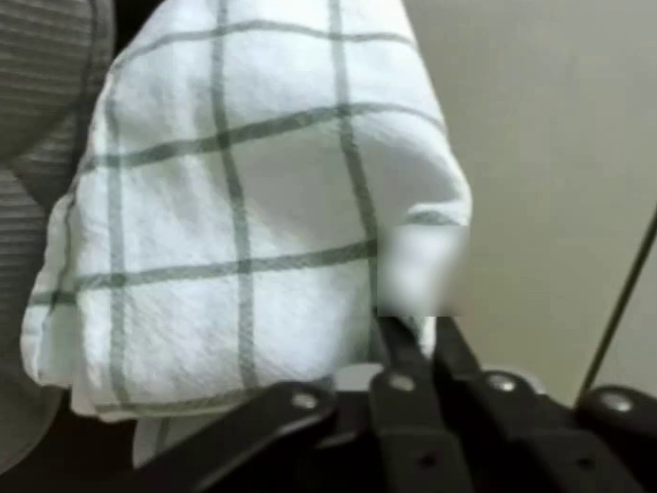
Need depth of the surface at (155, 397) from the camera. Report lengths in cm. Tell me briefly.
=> It's roughly 17.4 cm from the lens.
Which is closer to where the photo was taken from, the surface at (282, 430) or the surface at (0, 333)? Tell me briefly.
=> The surface at (282, 430), by the look of it.
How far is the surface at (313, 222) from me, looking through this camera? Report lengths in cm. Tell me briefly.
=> It's roughly 18.1 cm from the lens.
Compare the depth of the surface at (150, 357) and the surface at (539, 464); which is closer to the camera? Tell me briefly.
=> The surface at (539, 464), it seems.
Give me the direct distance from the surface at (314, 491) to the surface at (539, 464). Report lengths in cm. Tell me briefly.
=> Looks like 4.2 cm.
